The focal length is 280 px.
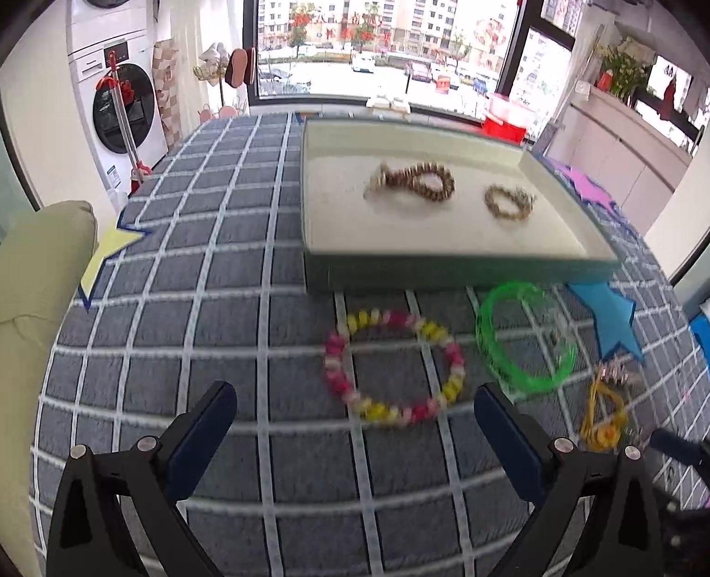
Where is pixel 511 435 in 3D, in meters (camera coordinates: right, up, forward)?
(0.050, -0.046, 0.071)

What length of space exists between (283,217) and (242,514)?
18.9 cm

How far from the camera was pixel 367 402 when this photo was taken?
0.399 ft

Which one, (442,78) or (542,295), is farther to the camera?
(442,78)

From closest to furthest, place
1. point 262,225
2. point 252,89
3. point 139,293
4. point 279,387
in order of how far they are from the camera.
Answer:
point 279,387, point 139,293, point 262,225, point 252,89

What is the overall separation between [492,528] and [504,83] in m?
2.27

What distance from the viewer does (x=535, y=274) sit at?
17.2cm

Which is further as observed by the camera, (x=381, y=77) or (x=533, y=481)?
(x=381, y=77)

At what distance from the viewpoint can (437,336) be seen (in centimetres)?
14.8

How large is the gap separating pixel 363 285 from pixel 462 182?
17.9cm

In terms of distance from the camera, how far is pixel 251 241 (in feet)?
0.60

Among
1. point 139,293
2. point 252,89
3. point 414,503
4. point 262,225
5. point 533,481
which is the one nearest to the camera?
point 533,481

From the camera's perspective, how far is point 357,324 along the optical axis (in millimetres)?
148

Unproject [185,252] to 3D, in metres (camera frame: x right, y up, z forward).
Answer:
(-0.119, 0.026, 0.173)

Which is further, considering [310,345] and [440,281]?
[440,281]

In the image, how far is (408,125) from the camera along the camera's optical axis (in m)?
0.28

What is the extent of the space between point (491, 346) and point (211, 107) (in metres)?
1.89

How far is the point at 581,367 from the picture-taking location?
0.15 metres

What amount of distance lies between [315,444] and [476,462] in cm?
7.9

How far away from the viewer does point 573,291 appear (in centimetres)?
19.1

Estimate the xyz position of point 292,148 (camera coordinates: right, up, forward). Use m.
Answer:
(-0.068, 0.152, 0.277)

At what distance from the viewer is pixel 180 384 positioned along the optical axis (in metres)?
0.12

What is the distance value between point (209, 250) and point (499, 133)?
75.85 inches
